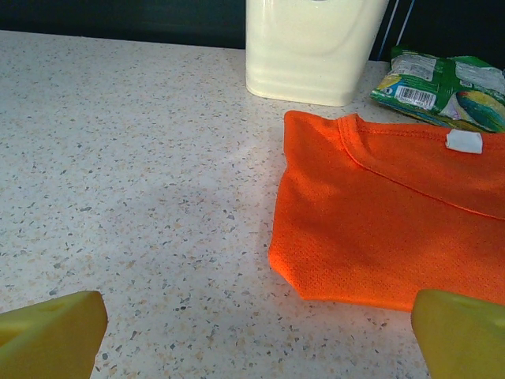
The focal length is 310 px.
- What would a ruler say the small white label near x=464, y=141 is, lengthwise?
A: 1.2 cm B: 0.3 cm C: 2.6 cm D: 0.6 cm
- C
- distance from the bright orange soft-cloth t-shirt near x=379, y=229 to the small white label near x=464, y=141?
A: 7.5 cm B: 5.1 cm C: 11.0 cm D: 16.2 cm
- C
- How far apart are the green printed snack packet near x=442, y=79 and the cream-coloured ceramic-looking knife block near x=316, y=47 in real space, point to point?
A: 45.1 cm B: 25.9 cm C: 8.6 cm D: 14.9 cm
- D
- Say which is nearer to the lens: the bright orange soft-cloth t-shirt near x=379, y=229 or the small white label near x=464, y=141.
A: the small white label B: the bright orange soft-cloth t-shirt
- B
